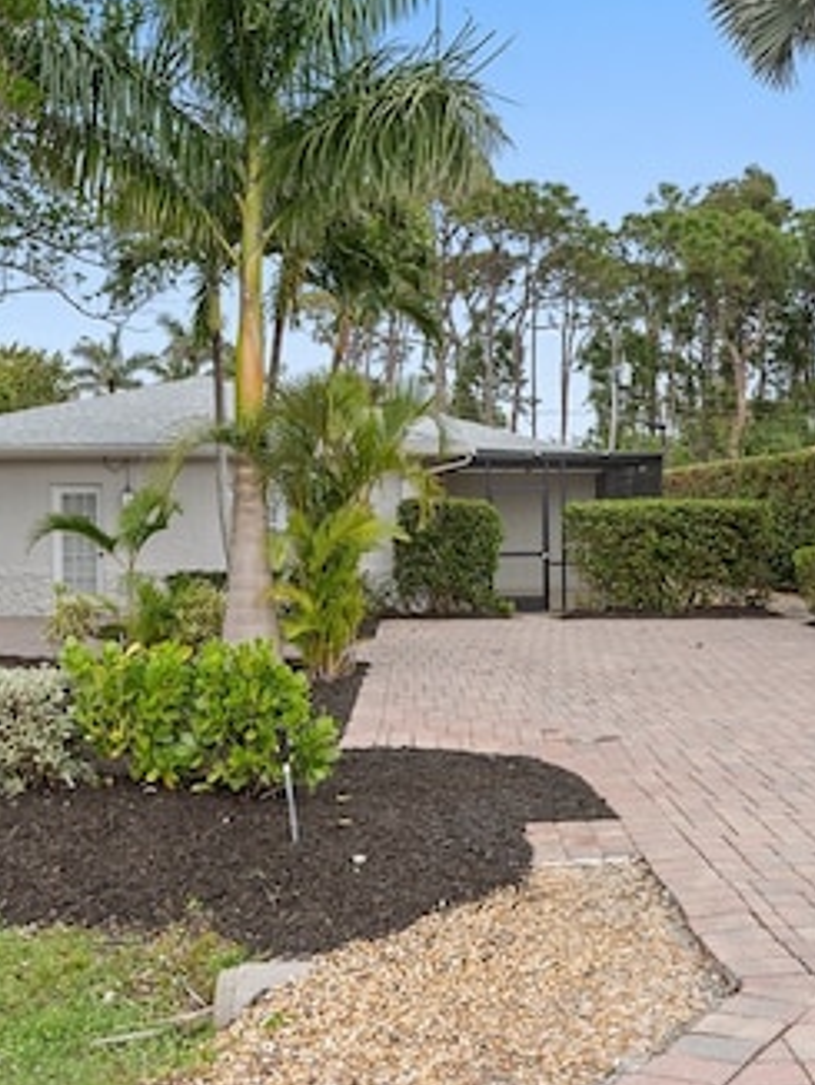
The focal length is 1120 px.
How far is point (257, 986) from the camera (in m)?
3.748
